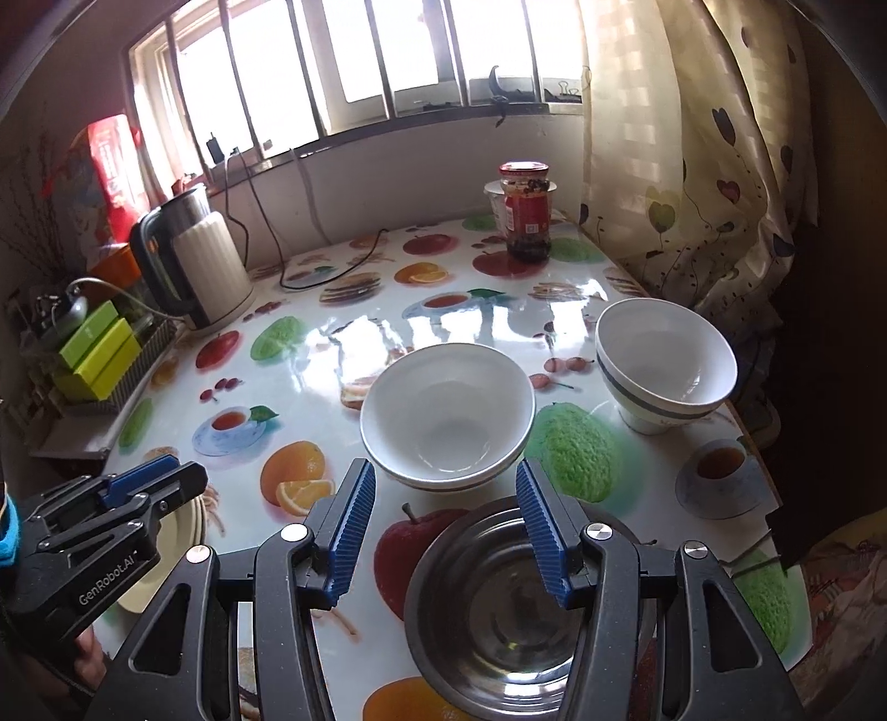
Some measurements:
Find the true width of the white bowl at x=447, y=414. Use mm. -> 110 mm
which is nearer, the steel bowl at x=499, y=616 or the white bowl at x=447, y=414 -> The steel bowl
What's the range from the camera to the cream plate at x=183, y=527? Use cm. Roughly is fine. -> 20 cm
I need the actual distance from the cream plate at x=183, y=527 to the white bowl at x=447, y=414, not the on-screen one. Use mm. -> 240 mm
